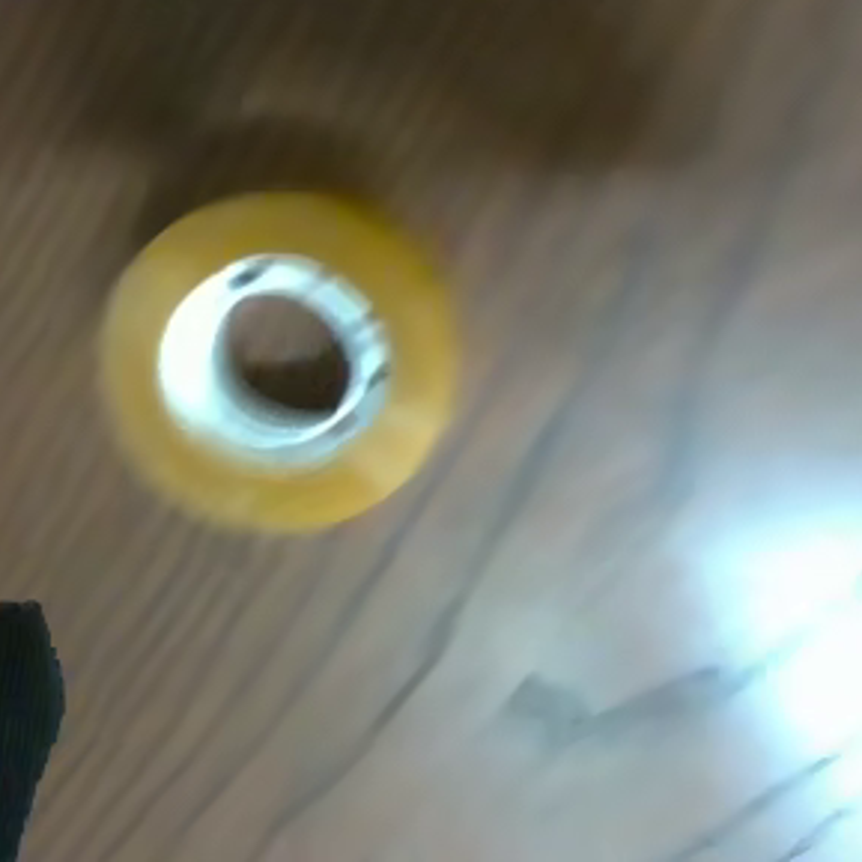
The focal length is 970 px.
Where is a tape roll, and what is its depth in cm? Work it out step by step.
Location: (266, 463)
Edge pixels: (102, 362), (457, 362)
Size in pixels = 457 - 102 = 355 px
Physical size ≈ 5.7 cm
Depth = focal length · physical size / size in pixels = 970 · 5.7 / 355 = 15.6 cm
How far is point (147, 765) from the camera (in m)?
0.19
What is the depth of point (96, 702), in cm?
18.6
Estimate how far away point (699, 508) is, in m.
0.17
